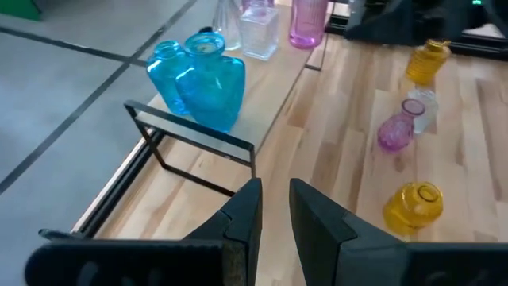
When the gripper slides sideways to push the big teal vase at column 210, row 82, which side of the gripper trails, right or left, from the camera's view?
right
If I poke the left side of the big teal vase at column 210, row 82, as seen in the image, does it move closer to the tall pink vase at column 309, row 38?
yes
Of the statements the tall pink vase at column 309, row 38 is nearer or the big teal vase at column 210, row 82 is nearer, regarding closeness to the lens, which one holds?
the big teal vase is nearer
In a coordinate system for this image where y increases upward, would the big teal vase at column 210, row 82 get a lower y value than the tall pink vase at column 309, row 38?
yes
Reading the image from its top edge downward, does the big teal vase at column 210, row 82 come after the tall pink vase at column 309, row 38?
yes
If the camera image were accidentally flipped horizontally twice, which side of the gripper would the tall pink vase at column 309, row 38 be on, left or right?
right
